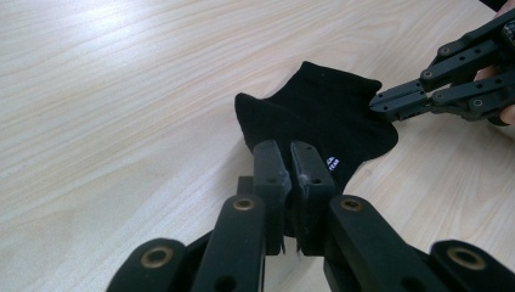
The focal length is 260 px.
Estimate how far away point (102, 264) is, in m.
0.138
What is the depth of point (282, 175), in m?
0.083
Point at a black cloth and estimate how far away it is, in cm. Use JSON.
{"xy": [317, 112], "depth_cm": 21.6}
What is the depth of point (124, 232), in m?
0.148
